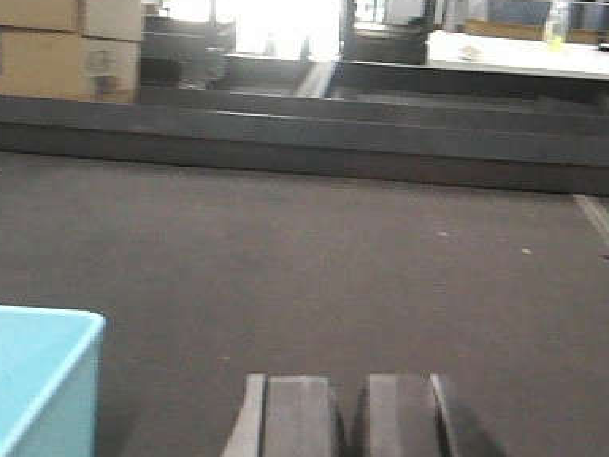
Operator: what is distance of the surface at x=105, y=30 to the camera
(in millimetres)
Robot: 1145 mm
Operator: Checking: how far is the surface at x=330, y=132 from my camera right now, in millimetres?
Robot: 1040 mm
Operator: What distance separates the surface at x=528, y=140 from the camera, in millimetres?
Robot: 1003 mm
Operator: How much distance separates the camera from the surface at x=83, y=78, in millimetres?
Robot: 1094 mm
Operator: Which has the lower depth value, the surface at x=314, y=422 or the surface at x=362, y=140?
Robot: the surface at x=314, y=422
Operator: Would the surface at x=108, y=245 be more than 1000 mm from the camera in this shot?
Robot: no
